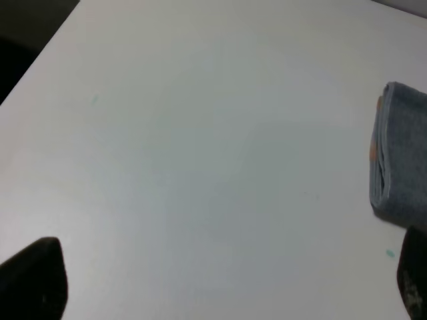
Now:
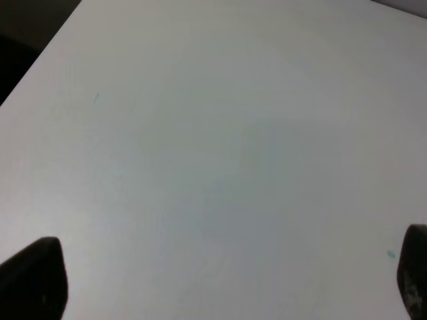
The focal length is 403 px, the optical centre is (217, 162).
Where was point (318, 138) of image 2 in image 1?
[314, 137]
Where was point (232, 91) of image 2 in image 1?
[228, 91]
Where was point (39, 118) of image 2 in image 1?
[36, 118]
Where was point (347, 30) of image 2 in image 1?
[343, 29]
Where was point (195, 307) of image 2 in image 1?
[191, 306]
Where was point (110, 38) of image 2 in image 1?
[106, 38]
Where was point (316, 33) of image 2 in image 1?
[312, 32]
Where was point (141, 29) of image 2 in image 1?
[138, 29]
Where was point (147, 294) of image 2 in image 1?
[144, 293]
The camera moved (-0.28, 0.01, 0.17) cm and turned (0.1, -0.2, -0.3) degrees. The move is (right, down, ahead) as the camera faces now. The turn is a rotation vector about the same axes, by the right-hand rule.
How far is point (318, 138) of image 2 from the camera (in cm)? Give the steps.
In image 1: (314, 137)
Lens distortion: small
Without the rotation = (314, 137) rotated by (-0.1, 0.2, 0.3) degrees = (316, 138)
Shift in x = 316 - 318 = -2 px, too small to triangulate
Depth ≈ 48.4 cm
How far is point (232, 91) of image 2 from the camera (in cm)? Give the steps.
In image 1: (228, 91)
Lens distortion: small
Without the rotation = (228, 91) rotated by (-0.1, 0.2, 0.3) degrees = (230, 92)
Shift in x = 230 - 232 = -2 px, too small to triangulate
Depth ≈ 50.5 cm
